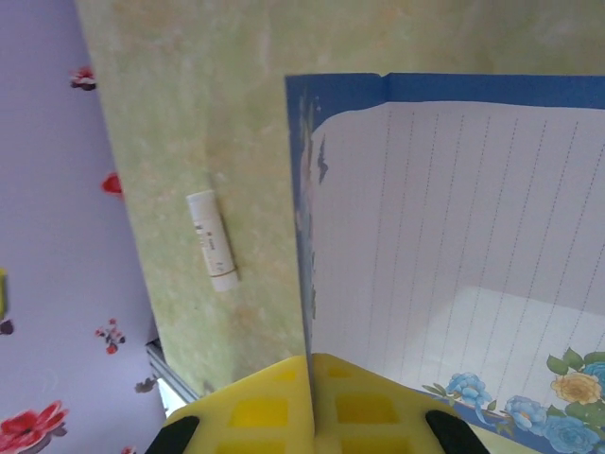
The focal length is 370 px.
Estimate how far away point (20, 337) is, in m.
0.590
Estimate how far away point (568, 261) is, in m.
0.155
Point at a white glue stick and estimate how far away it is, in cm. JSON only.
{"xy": [202, 202], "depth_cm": 34.8}
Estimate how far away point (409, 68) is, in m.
0.183
